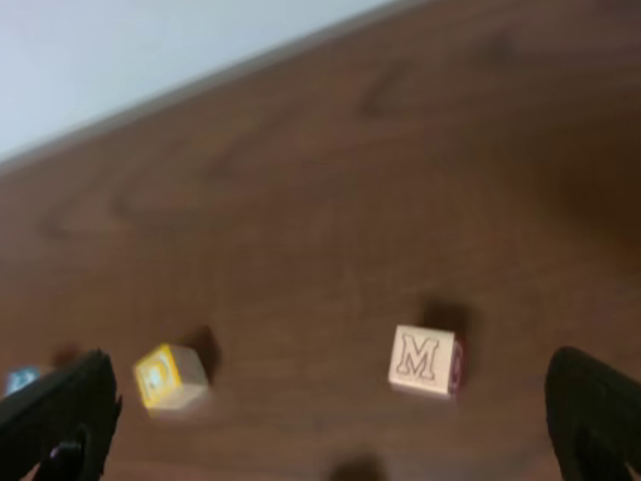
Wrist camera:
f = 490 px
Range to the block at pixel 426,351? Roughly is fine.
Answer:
0.24 m.
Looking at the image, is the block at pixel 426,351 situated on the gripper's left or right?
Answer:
Right.
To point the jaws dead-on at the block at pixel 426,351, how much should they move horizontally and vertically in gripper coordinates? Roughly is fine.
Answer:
Right 0.05 m, down 0.10 m.
